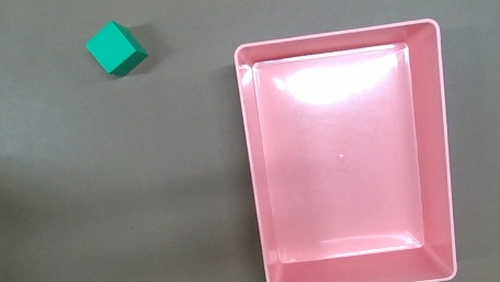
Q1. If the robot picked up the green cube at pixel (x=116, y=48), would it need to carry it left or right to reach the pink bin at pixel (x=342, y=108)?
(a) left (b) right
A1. b

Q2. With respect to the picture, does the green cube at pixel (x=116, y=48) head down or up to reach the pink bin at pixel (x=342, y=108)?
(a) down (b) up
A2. a

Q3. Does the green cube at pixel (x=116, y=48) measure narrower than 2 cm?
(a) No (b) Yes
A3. a

